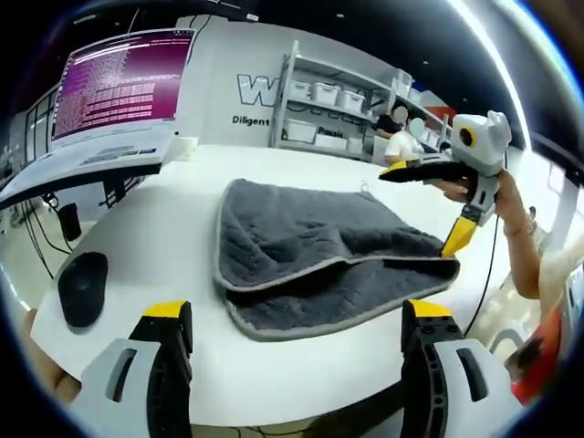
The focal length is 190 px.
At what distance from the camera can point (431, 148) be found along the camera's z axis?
109.00 inches

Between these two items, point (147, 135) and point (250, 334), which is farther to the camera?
point (147, 135)

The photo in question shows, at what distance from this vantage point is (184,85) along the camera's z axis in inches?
68.08

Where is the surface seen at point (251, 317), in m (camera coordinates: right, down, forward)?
(-0.038, 0.083, 0.145)

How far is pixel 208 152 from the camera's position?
78.5 cm

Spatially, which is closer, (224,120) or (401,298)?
(401,298)

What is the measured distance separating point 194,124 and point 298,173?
2224 mm

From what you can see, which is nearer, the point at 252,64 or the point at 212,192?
the point at 212,192

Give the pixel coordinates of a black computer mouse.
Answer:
(82, 288)

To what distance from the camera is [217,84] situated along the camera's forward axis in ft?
6.548

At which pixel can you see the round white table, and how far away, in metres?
(164, 233), 0.227 metres

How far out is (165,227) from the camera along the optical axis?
0.781 feet

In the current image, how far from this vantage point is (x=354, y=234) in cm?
25.7

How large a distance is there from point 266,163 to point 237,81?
89.97 inches

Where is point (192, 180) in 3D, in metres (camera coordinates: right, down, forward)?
(-0.261, -0.096, 0.428)

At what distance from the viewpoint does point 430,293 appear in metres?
0.201

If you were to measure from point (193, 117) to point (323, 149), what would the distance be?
179.0 centimetres

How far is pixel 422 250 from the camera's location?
0.245 metres

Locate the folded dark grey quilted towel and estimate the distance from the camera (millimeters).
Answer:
(324, 264), 182 millimeters

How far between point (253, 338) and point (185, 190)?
352 millimetres
